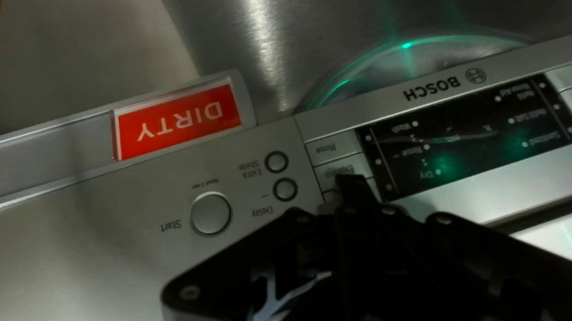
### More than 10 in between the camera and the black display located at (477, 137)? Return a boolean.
false

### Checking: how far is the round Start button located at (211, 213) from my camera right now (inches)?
roughly 6.9 in

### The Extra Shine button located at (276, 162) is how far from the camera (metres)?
roughly 0.184 m

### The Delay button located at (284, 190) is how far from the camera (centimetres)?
roughly 17.8 cm

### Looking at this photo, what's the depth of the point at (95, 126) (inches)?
roughly 8.4 in

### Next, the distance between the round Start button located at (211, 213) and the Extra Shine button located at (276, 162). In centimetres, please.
roughly 4.4 cm

